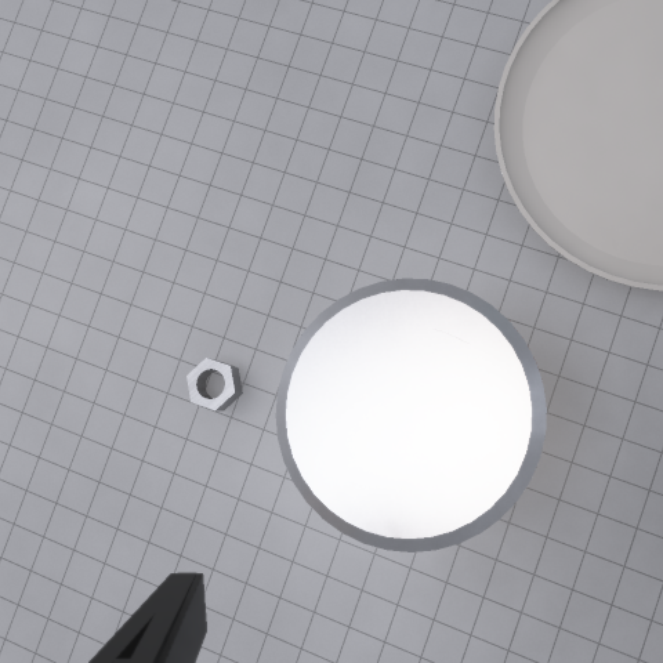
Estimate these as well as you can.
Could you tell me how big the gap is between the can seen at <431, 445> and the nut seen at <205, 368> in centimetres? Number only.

4.6

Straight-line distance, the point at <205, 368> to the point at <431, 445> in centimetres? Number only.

14.6

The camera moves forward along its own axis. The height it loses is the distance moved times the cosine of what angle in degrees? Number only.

14

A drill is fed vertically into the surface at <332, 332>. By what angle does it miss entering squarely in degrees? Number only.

0

